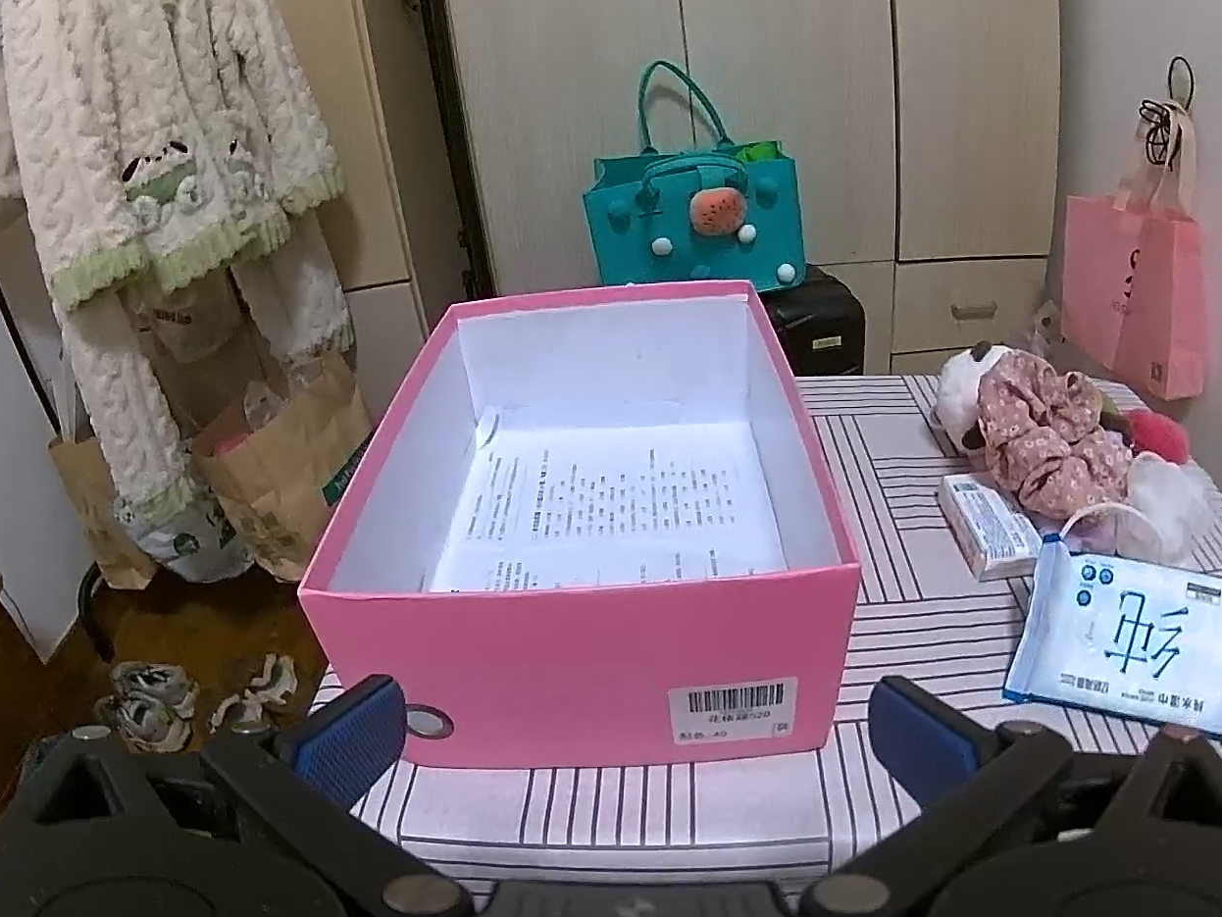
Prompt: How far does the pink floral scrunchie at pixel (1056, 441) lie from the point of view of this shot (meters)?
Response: The pink floral scrunchie at pixel (1056, 441) sits about 0.349 m away.

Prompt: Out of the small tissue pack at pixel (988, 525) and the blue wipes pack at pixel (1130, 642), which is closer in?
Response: It looks like the blue wipes pack is nearer.

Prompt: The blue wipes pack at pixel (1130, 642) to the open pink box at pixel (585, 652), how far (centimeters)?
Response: Best guess: 25.0 cm.

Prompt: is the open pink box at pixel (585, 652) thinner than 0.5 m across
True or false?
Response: true

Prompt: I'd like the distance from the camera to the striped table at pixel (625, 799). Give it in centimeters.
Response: The depth is 28.6 cm.

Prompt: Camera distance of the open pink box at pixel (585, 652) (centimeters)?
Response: 25.2 cm.

